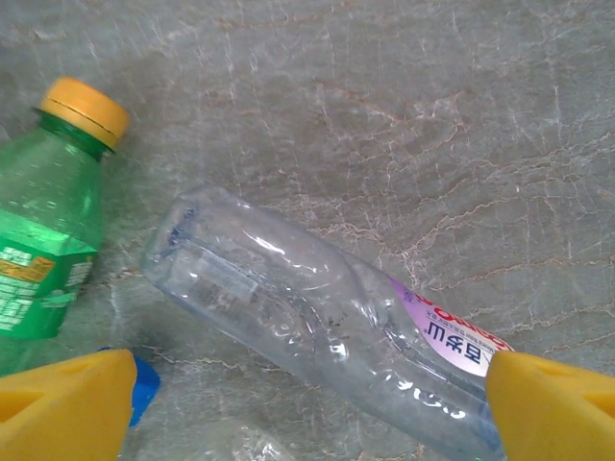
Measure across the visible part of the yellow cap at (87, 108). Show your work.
Physical size ≈ 1.7 cm
Edge pixels: (77, 127), (97, 90)
Size in pixels = √((97 − 77)² + (127 − 90)²) = 42 px
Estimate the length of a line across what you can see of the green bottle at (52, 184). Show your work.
Physical size ≈ 9.8 cm
Edge pixels: (19, 337), (76, 80)
Size in pixels = √((76 − 19)² + (337 − 80)²) = 263 px
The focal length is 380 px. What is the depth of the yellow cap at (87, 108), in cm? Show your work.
Distance from the camera = focal length × physical size ÷ size in pixels = 380 × 1.7 ÷ 42 = 15.4 cm
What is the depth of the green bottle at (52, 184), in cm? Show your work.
Distance from the camera = focal length × physical size ÷ size in pixels = 380 × 9.8 ÷ 263 = 14.2 cm
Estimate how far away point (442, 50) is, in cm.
21.1
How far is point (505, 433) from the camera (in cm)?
8.6
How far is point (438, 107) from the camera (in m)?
0.207
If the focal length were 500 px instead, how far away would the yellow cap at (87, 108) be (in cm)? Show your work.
Distance from the camera = focal length × physical size ÷ size in pixels = 500 × 1.7 ÷ 42 = 20.2 cm
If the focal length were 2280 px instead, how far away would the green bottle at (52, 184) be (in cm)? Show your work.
Distance from the camera = focal length × physical size ÷ size in pixels = 2280 × 9.8 ÷ 263 = 85.0 cm
